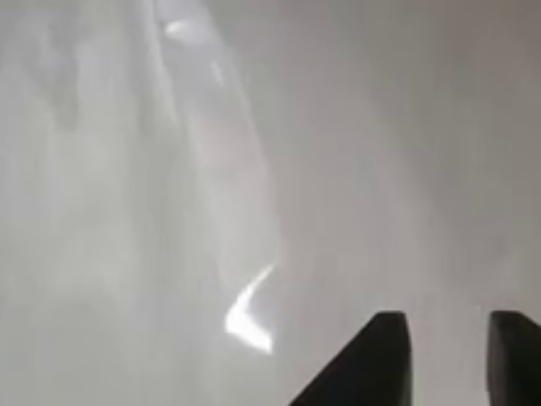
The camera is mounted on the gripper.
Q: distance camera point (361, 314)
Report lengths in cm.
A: The depth is 28.0 cm.
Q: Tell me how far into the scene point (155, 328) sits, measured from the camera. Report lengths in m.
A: Looks like 0.300 m.
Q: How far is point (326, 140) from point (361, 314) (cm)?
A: roughly 9.2 cm
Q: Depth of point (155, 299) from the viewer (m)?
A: It's about 0.311 m away.
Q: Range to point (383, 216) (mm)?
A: It's about 306 mm away.
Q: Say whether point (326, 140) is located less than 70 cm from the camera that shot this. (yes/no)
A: yes
